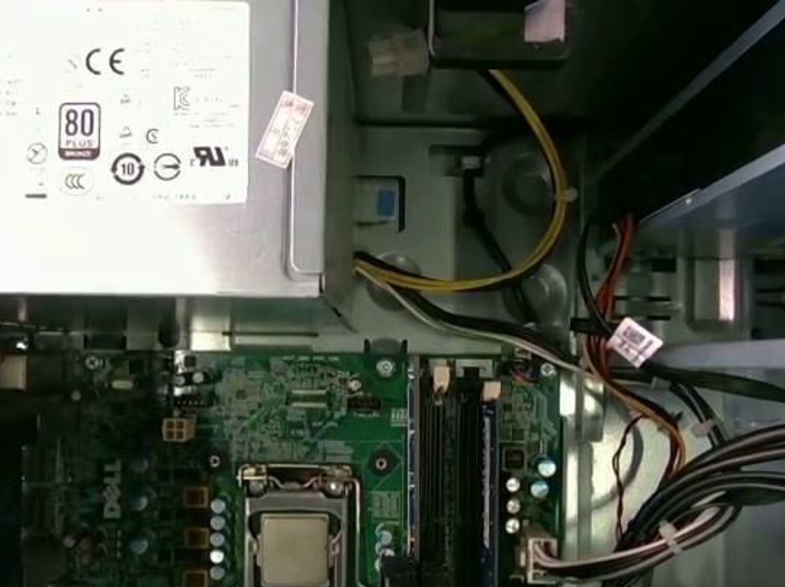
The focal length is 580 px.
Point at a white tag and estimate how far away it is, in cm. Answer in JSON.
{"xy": [289, 119], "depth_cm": 11.8}
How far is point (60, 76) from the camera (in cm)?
11.8
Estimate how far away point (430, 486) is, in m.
0.25
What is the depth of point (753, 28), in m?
0.15
